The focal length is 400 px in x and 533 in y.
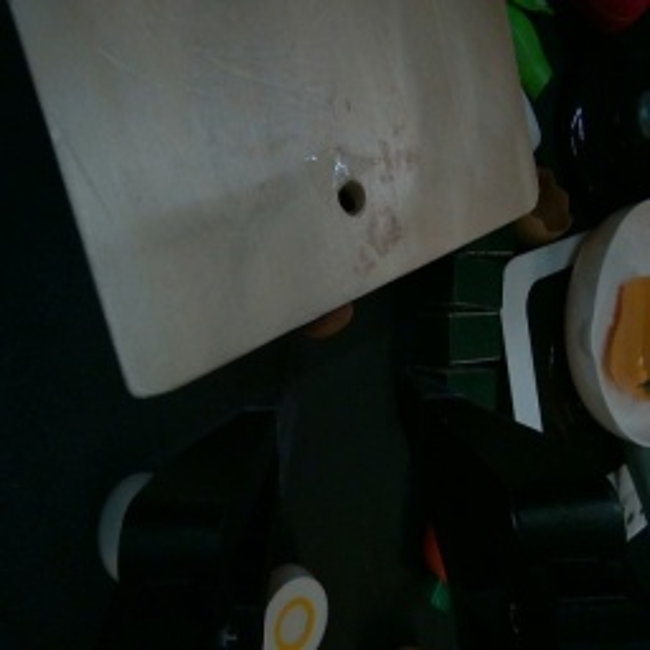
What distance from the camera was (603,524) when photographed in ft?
0.230

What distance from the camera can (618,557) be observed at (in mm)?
70

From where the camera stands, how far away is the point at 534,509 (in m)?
0.071

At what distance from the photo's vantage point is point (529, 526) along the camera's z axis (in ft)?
0.229

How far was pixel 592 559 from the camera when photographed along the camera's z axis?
70mm

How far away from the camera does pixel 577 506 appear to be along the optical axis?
7.1 centimetres
